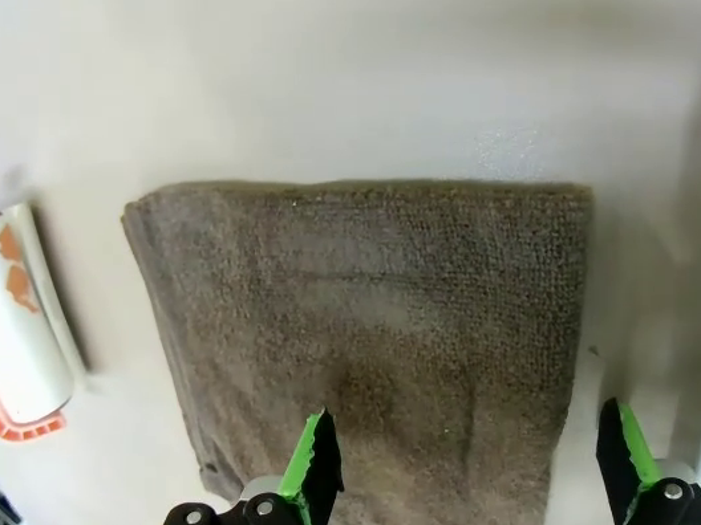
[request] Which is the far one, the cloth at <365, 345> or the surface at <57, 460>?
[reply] surface at <57, 460>
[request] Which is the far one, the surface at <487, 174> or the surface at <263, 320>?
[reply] surface at <263, 320>
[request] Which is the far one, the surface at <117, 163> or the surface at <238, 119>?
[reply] surface at <117, 163>
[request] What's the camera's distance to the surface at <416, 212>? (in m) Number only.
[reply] 0.131
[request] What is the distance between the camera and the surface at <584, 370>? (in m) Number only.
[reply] 0.133
